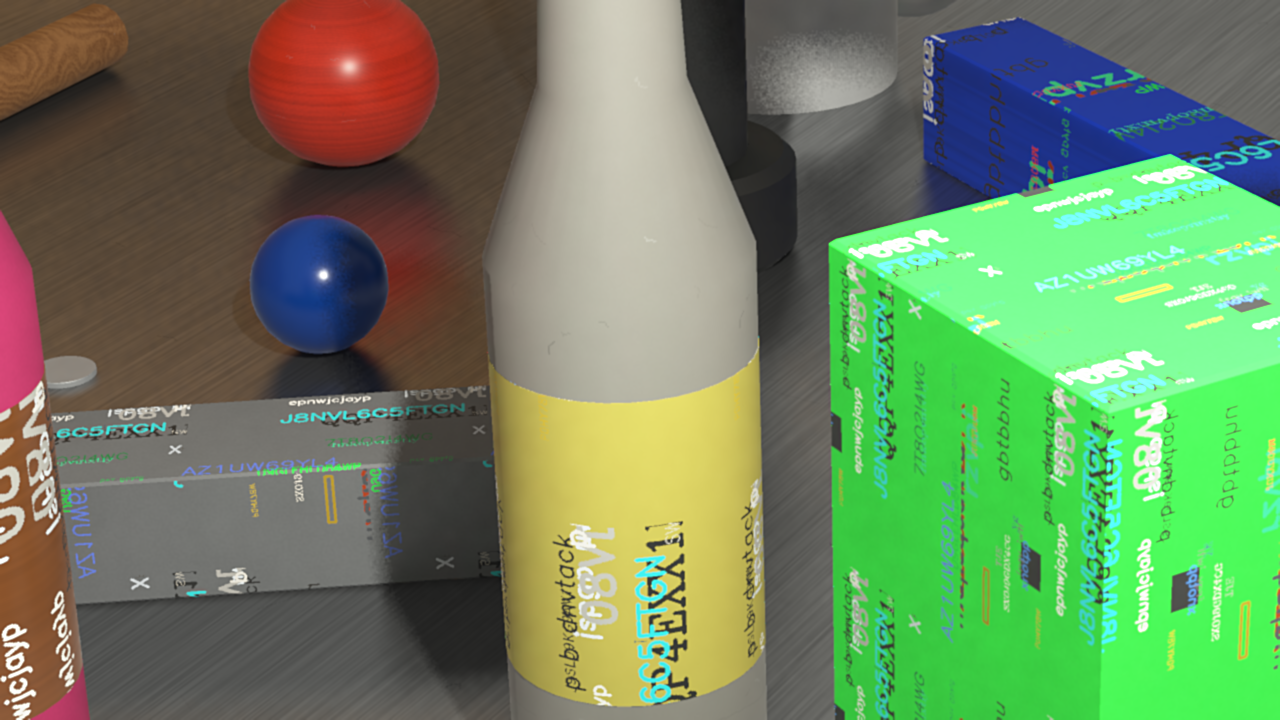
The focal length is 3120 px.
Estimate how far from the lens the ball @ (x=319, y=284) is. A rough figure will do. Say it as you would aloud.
ninety-five centimetres

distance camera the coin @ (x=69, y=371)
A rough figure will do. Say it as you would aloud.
ninety-six centimetres

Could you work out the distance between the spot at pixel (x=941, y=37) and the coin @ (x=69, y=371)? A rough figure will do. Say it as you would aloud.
thirty-three centimetres

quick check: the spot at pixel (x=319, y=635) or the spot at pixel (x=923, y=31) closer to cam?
the spot at pixel (x=319, y=635)

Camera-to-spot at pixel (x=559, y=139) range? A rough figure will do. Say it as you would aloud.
sixty-six centimetres

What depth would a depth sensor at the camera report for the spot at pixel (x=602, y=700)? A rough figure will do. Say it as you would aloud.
seventy centimetres

